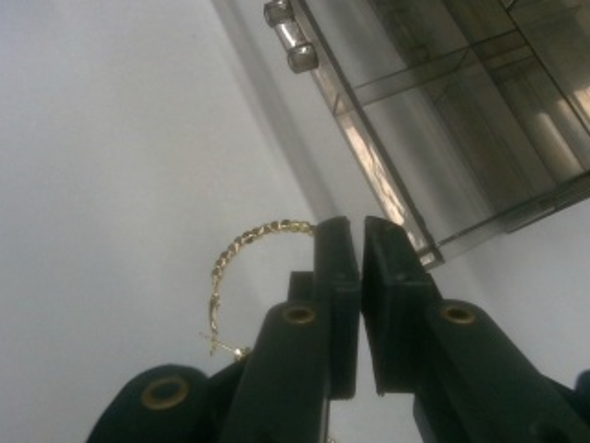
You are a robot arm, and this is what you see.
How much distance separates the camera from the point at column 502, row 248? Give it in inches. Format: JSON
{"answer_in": 8.1}
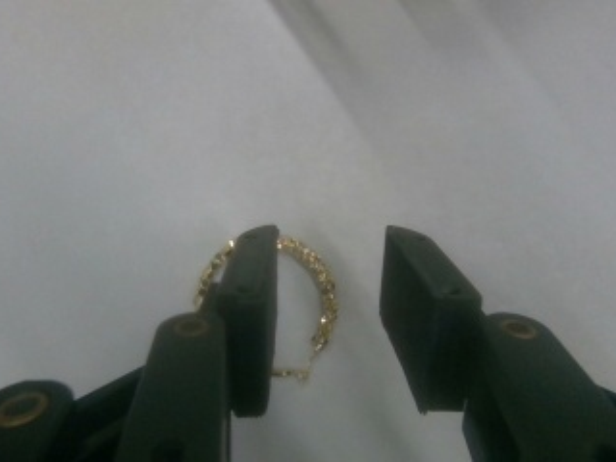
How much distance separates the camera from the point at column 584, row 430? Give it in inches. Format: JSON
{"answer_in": 2.0}
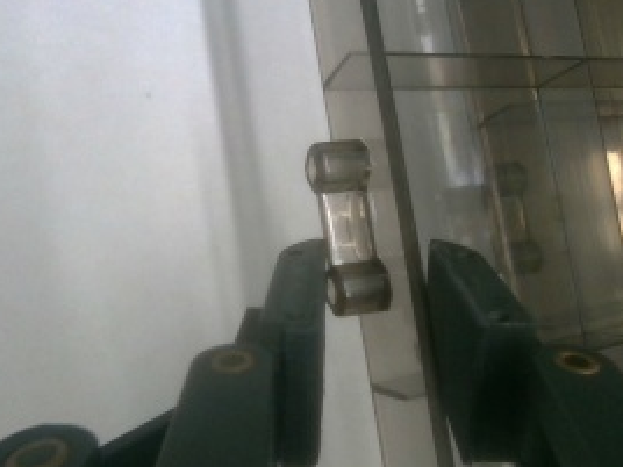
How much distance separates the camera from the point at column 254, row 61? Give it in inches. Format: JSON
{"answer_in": 6.3}
